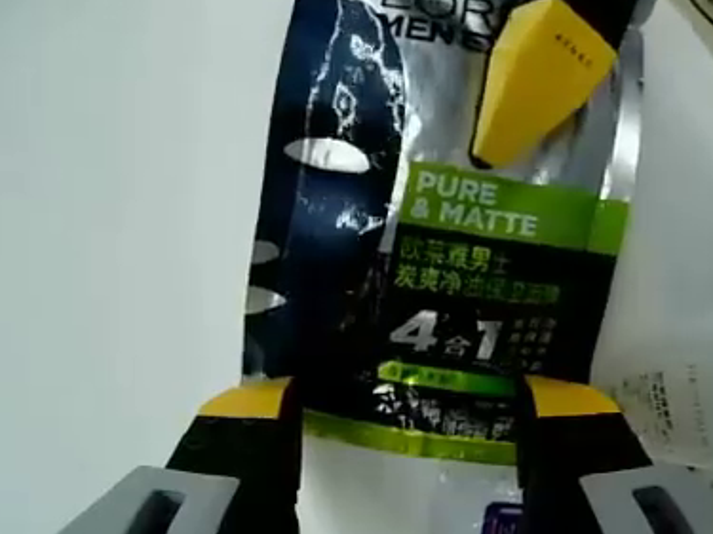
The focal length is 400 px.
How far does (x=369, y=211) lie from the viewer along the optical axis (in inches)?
4.62

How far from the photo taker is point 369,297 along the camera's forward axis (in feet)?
0.40

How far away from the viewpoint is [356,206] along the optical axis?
11.8cm

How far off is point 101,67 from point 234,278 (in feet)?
0.58

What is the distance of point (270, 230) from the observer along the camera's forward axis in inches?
4.86

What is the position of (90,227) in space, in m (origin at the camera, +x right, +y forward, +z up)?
(-0.127, 0.160, 0.014)

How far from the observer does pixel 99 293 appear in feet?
0.49

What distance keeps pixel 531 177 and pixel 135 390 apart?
0.530ft

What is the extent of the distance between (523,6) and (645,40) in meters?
0.15

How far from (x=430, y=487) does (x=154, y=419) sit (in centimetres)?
10.3

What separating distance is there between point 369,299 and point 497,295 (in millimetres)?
39

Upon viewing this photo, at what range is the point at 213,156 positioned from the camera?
162 millimetres

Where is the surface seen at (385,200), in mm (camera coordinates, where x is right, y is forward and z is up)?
(8, 116, 19)

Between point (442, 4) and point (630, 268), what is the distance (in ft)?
0.39

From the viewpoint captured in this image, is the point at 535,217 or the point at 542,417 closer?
the point at 542,417

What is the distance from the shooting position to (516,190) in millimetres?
110

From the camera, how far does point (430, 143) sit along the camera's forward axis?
0.11 meters

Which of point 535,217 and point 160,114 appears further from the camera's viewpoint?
point 160,114

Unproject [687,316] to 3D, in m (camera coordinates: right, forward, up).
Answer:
(0.130, 0.120, -0.025)

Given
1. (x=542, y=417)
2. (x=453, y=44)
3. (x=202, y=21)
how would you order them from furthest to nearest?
1. (x=202, y=21)
2. (x=453, y=44)
3. (x=542, y=417)

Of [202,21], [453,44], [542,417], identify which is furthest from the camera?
[202,21]

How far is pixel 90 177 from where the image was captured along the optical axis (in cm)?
16.8

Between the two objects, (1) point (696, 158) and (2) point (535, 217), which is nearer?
(2) point (535, 217)
